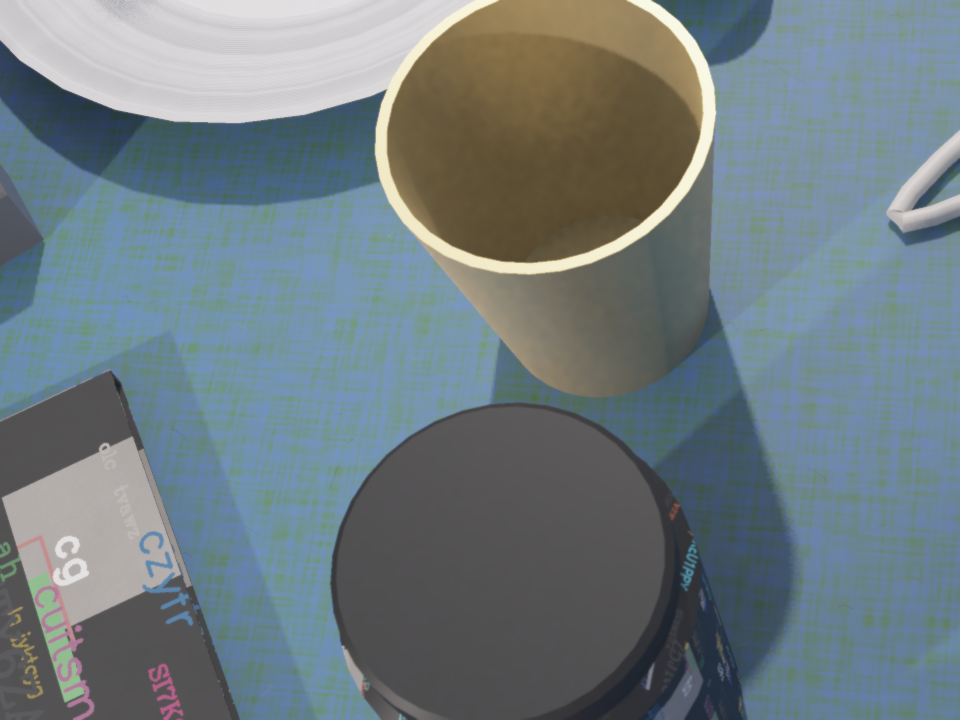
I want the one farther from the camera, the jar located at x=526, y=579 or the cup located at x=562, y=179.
The cup.

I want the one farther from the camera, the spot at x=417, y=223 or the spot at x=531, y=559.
The spot at x=417, y=223.

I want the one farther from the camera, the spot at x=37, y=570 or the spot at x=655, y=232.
The spot at x=37, y=570.

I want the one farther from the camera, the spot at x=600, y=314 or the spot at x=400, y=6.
The spot at x=400, y=6.

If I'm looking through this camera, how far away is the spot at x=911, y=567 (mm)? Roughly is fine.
573 mm.

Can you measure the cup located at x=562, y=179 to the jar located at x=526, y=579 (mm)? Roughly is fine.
196 mm.

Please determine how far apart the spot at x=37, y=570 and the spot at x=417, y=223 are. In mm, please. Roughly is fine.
178 mm.

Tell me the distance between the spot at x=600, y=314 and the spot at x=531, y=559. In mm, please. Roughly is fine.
109 mm.

